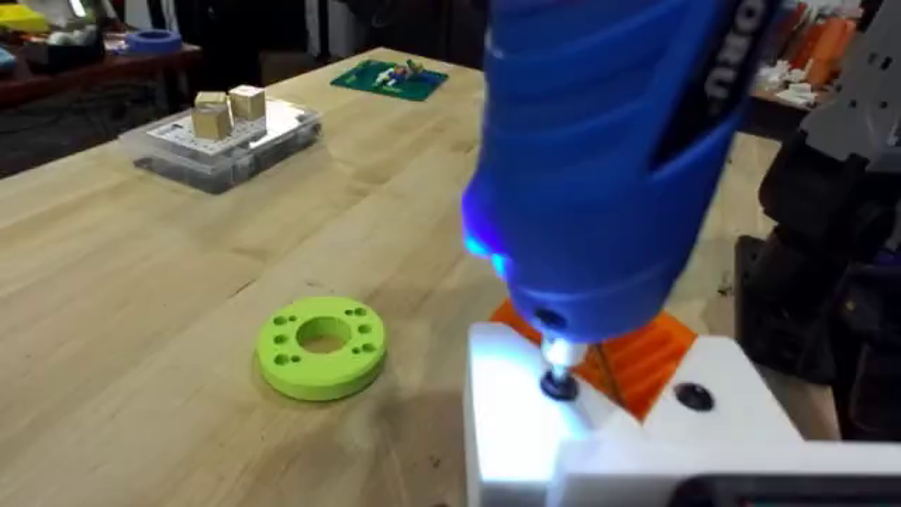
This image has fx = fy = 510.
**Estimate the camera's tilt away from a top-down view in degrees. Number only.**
55

